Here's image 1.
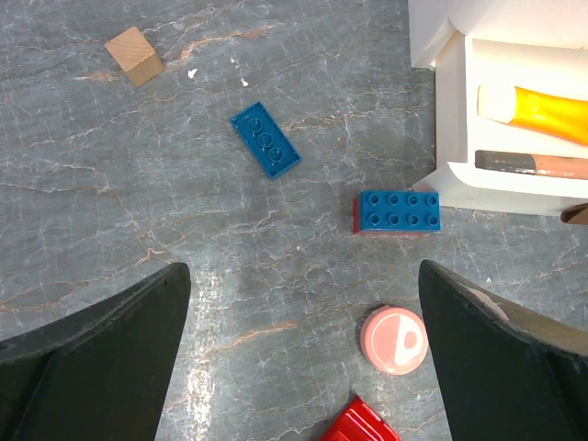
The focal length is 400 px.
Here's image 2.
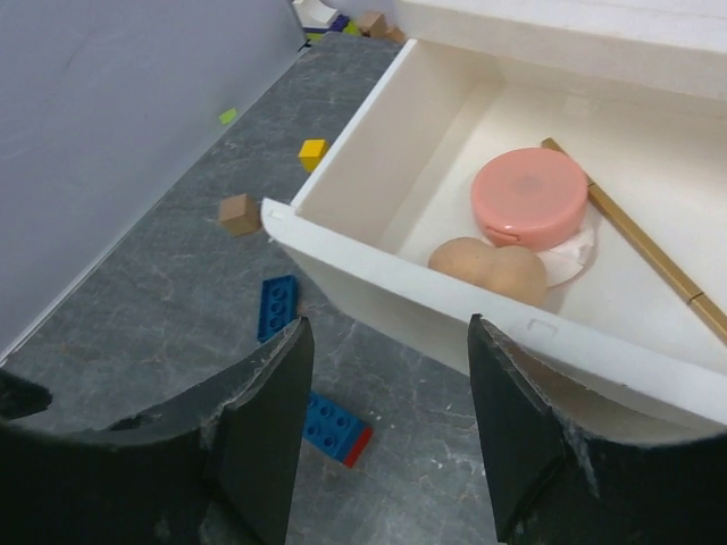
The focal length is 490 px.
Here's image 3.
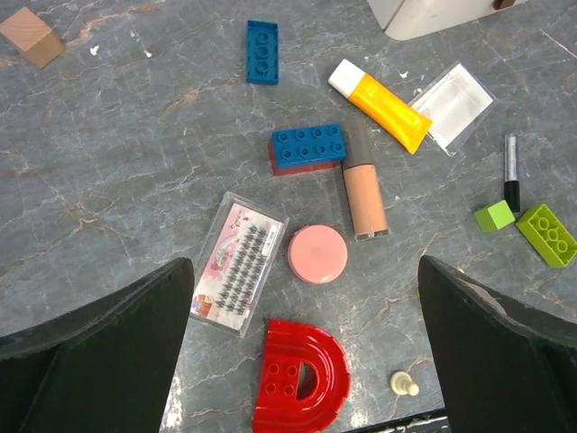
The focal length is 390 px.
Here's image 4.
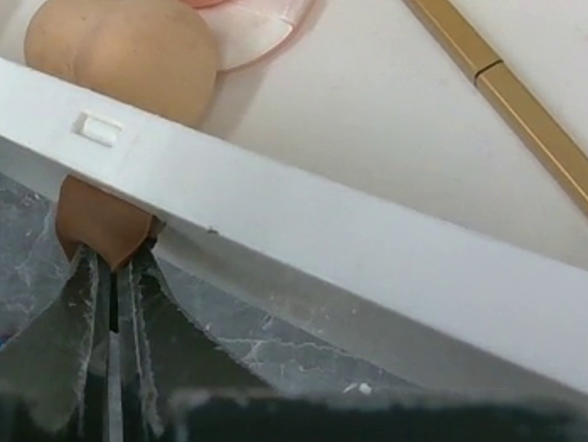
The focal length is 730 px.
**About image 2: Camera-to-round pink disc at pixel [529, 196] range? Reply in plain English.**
225mm from the camera.

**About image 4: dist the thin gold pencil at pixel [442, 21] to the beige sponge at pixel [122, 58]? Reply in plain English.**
~78mm

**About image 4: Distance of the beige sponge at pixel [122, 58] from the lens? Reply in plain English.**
I'd estimate 159mm.

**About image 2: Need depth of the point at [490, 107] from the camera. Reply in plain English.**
It's 282mm away.

